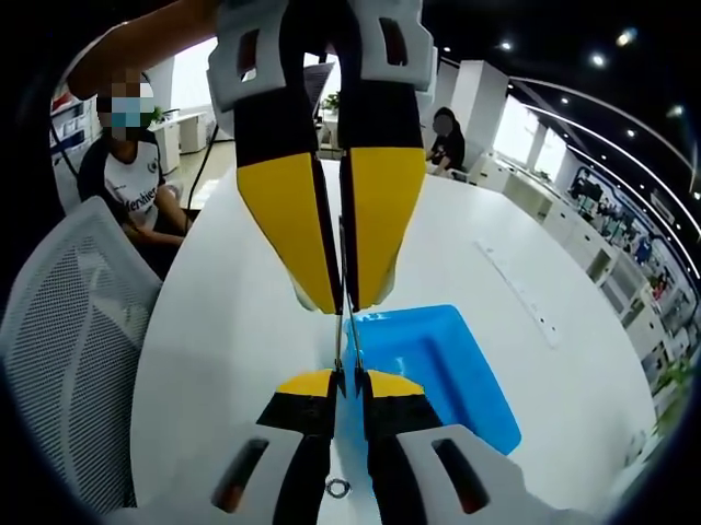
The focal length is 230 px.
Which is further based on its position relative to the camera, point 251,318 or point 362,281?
point 251,318

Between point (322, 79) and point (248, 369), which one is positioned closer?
point (248, 369)

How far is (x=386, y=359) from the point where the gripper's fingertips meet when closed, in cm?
10.8

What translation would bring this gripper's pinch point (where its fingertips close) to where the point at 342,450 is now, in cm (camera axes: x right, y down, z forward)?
(-1.3, 9.1, 2.4)

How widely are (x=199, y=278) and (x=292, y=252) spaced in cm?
27.0

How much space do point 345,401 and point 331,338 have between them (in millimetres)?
71

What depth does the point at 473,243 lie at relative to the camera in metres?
0.462

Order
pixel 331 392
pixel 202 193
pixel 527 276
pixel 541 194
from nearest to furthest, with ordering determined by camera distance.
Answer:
pixel 331 392
pixel 527 276
pixel 202 193
pixel 541 194

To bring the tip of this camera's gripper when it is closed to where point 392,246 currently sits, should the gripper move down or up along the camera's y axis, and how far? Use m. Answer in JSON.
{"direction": "up", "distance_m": 0.067}

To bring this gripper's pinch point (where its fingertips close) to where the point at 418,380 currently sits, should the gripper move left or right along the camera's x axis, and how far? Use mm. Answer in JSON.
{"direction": "right", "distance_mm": 64}

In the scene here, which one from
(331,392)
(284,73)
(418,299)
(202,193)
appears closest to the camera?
(284,73)

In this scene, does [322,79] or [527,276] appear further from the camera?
[322,79]

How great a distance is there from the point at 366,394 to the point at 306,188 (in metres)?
0.077

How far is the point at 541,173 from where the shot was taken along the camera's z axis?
3590 millimetres

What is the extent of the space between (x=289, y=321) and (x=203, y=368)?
4.28 inches

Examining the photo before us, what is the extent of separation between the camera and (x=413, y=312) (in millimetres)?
215

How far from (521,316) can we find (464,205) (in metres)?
0.438

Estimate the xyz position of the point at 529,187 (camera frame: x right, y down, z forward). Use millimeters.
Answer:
(2237, -1012, 2178)

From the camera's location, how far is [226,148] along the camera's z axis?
126.14 inches

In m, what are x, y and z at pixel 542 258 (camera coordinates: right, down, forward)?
(0.547, -0.025, 0.503)

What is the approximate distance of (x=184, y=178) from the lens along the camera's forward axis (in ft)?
6.991

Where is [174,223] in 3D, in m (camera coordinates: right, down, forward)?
(-0.648, -0.159, 0.652)

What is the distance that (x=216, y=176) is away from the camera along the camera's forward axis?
7.308 feet

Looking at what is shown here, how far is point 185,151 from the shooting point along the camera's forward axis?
282.0 centimetres

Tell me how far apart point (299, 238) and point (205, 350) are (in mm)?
210

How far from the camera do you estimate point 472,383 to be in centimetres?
18.4

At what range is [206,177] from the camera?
2185mm
